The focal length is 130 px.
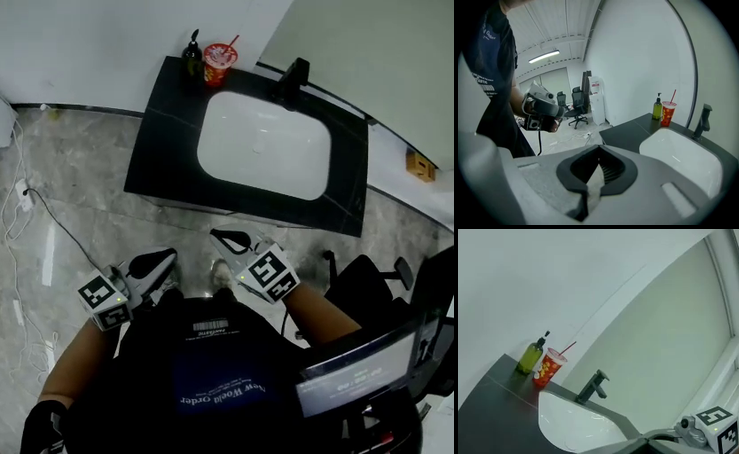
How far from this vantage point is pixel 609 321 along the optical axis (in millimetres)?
721

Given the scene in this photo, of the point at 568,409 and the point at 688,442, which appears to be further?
the point at 568,409

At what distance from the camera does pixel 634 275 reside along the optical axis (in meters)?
0.716

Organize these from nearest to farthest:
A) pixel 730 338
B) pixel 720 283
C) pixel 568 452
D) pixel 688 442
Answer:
pixel 688 442 < pixel 568 452 < pixel 720 283 < pixel 730 338

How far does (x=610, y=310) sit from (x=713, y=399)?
251.9cm

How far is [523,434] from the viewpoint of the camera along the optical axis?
254 mm

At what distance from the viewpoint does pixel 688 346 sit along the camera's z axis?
45.52 inches

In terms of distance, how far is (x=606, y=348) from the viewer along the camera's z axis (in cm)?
90.6

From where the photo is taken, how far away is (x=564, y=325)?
0.664 m

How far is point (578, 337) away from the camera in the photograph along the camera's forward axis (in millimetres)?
692

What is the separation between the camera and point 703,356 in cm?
128.2

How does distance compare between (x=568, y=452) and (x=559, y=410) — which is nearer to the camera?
(x=568, y=452)

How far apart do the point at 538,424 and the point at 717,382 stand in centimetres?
204.5

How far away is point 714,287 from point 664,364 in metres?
1.078

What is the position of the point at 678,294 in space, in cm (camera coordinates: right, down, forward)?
(63.4, -42.5, 100.3)

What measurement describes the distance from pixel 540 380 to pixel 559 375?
6.99 inches

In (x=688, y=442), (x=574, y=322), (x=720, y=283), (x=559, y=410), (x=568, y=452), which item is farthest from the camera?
(x=720, y=283)

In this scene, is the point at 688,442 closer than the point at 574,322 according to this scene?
Yes

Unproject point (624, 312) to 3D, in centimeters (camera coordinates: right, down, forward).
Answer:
(16.1, -19.3, 90.3)

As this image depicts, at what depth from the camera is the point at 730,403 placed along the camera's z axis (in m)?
1.949

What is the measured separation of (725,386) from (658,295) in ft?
8.044

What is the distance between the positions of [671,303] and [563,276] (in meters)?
0.821

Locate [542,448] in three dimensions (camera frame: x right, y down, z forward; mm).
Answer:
(-142, 221, 247)
